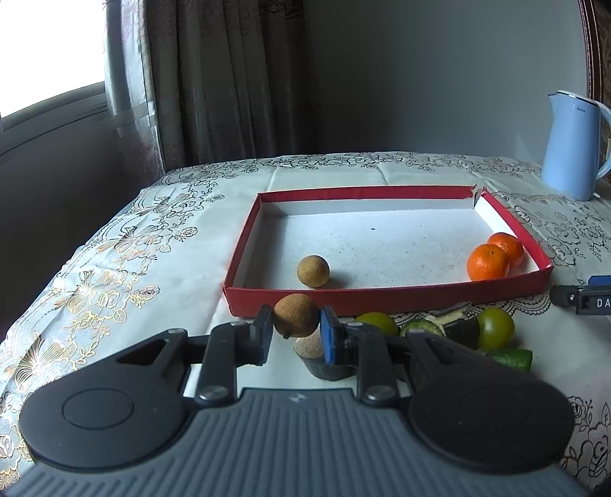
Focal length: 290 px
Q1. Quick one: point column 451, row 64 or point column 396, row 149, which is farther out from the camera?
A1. Point column 396, row 149.

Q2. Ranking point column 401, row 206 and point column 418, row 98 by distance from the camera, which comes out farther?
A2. Point column 418, row 98.

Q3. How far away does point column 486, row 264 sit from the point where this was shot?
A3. 21.5 centimeters.

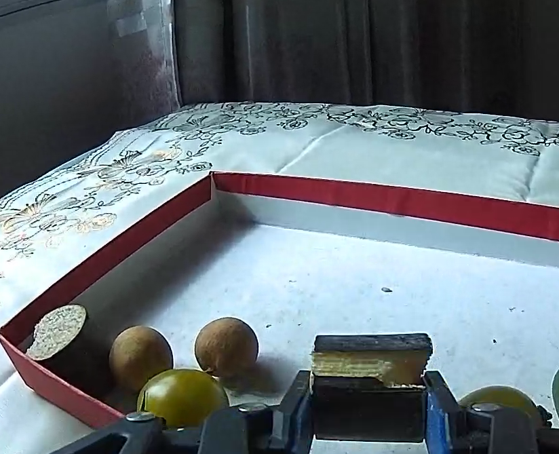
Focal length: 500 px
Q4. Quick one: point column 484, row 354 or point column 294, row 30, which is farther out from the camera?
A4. Point column 294, row 30.

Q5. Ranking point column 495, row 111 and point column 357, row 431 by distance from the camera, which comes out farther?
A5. Point column 495, row 111.

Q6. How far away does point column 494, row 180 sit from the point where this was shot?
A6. 35.8 centimeters.

